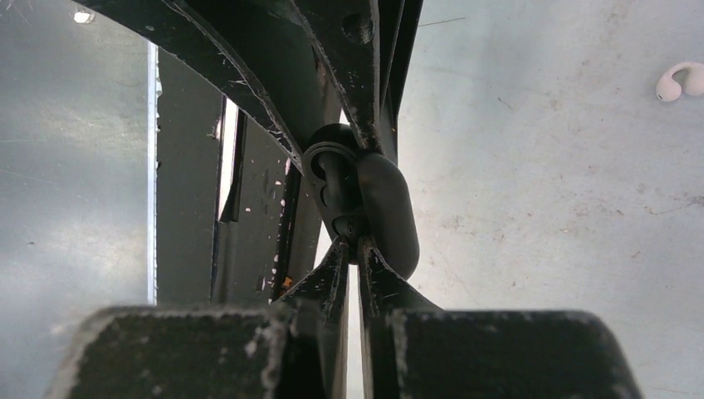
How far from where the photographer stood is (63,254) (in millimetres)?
362

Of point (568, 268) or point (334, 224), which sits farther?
point (568, 268)

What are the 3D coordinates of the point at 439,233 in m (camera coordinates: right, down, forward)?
(0.069, 0.028, 0.291)

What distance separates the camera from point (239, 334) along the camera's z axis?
3.3 cm

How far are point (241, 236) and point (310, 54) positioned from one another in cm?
21.4

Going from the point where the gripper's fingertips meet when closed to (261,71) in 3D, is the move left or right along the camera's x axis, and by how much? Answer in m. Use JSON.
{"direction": "left", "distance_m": 0.028}

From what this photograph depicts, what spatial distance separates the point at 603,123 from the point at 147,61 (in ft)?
1.142

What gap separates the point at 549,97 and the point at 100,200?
39.1cm

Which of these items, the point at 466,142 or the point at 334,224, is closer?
the point at 334,224

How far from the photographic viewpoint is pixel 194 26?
0.296 ft

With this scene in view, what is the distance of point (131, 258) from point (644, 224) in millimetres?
444

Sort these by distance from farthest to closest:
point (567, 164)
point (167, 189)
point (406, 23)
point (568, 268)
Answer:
point (167, 189), point (568, 268), point (567, 164), point (406, 23)

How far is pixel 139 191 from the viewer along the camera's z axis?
0.323 m

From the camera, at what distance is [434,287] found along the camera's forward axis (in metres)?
0.306

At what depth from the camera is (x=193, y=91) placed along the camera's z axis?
0.285m

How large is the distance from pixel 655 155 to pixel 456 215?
0.142 metres

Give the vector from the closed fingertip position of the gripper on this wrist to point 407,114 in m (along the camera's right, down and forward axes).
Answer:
(0.040, -0.082, 0.119)

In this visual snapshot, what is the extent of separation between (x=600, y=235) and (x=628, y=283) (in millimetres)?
47

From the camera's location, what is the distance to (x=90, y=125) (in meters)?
0.312

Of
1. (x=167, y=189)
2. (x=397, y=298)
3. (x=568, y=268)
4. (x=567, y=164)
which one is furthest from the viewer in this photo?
(x=167, y=189)

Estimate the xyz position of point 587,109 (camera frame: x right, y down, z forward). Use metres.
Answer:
(0.161, -0.063, 0.246)

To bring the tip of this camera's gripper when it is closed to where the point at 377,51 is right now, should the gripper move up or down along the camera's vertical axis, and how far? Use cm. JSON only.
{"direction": "up", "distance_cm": 5.7}

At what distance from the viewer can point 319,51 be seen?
95 mm

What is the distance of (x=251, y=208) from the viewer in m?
0.311

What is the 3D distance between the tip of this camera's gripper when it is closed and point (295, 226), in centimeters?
17.7

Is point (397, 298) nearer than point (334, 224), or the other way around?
point (397, 298)

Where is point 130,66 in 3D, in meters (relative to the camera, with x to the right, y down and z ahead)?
(-0.183, -0.109, 0.289)
